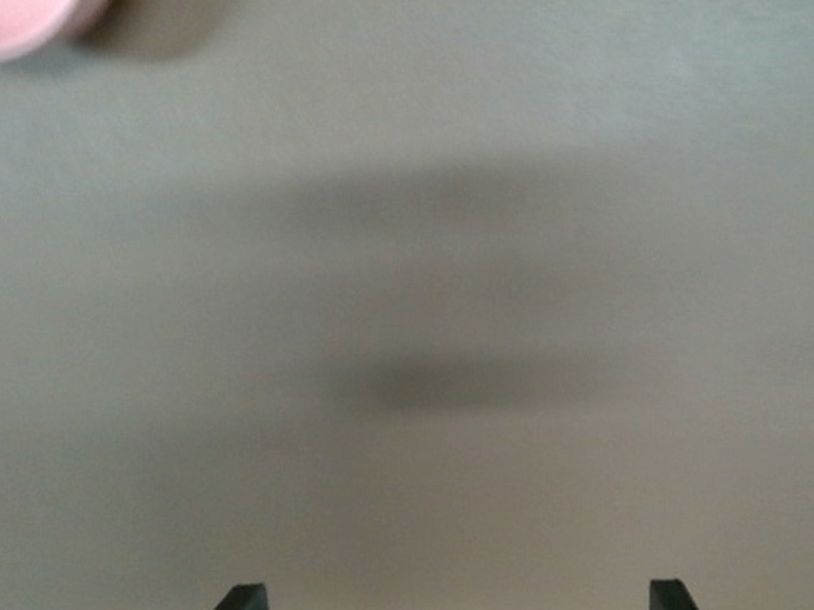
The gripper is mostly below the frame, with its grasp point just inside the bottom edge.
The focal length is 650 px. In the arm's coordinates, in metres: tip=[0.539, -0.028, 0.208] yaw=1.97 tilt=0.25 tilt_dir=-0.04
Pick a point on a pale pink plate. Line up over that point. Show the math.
Pale pink plate: at (30, 0)
Where the gripper would land: (521, 335)
Offset right in the picture ≈ -0.240 m
Offset up in the picture ≈ 0.173 m
Picture right, in the arm's axes = (cos(yaw), sin(yaw)) = (cos(1.97), sin(1.97)) = (-0.389, 0.921)
Picture up, in the arm's axes = (-sin(yaw), cos(yaw)) = (-0.921, -0.389)
Move = offset right * picture right + offset up * picture up = -0.240 * (-0.389, 0.921) + 0.173 * (-0.921, -0.389) = (-0.066, -0.288) m
New position = tip + move = (0.539, -0.028) + (-0.066, -0.288) = (0.473, -0.316) m
Length of the move = sqrt((-0.066)^2 + (-0.288)^2) = 0.295 m
Lined up before moving (within 0.02 m)? 0.295 >= 0.02, so no
